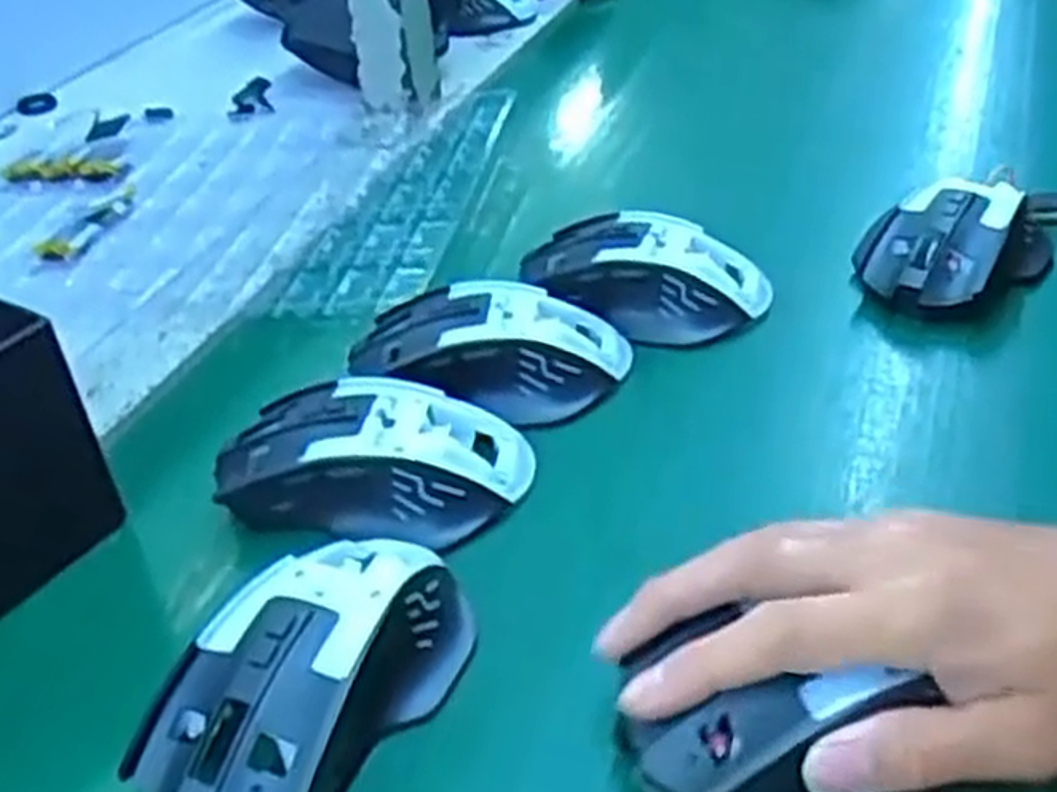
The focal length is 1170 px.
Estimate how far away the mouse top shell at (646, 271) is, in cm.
54.6
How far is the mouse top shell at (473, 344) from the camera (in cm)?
49.6
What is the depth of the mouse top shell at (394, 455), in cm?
43.8
